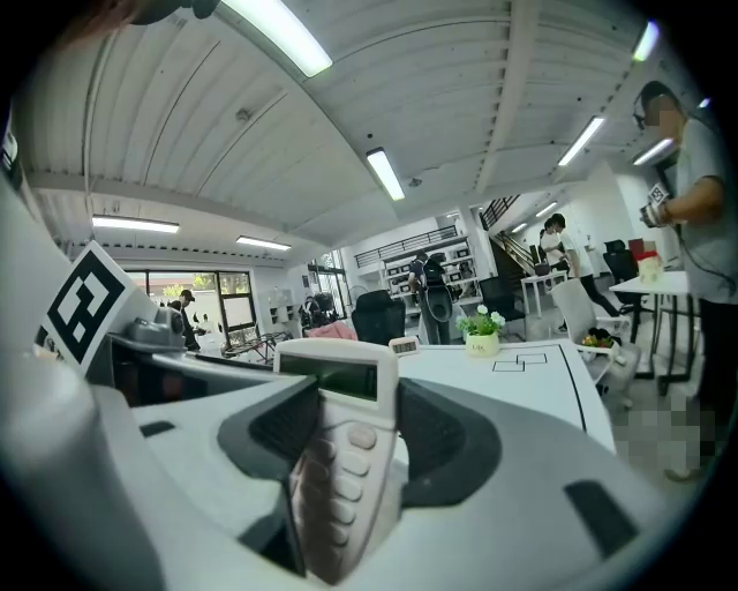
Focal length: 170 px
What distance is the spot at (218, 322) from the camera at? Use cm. It's about 352.1 centimeters away.
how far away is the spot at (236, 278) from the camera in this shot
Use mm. The depth is 4044 millimeters.
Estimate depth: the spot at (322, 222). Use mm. Looks like 3403 millimeters.
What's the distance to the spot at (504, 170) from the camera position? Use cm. I'd estimate 227.6 centimeters.
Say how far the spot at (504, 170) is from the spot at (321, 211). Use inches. approx 140.3 inches
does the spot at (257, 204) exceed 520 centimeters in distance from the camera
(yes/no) No
